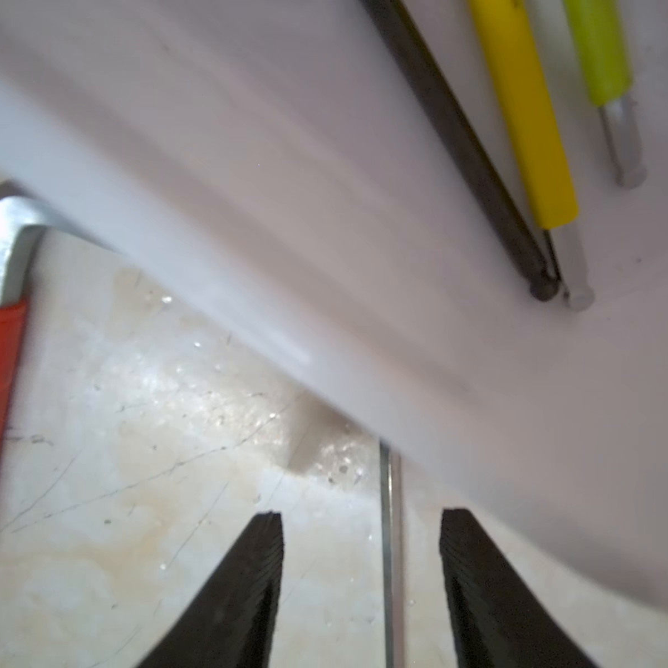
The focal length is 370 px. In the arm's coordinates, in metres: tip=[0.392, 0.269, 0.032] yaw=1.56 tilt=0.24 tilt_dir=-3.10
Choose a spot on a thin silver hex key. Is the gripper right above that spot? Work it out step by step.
Thin silver hex key: at (388, 549)
Going straight down, the gripper lands at: (357, 494)
Gap right in the picture ≈ 0.010 m
Gap up in the picture ≈ -0.019 m
Picture right, in the arm's axes = (cos(yaw), sin(yaw)) = (cos(1.56), sin(1.56)) = (0.011, 1.000)
Picture up, in the arm's axes = (-sin(yaw), cos(yaw)) = (-1.000, 0.011)
Move = gap right · picture right + gap up · picture up = 0.010 · (0.011, 1.000) + (-0.019) · (-1.000, 0.011) = (0.019, 0.010) m
New position = tip + move = (0.392, 0.269) + (0.019, 0.010) = (0.411, 0.279) m
Length of the move = √(0.019² + 0.010²) = 0.021 m
Lined up (within 0.02 m)? 0.021 ≥ 0.02, so no
